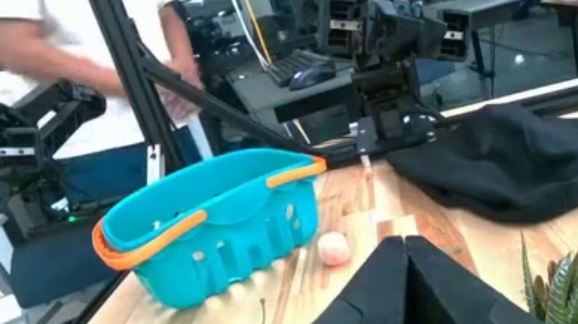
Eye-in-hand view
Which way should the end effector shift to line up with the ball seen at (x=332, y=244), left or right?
left
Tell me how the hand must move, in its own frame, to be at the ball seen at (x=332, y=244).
left by 0.041 m, down by 0.180 m, forward by 0.331 m
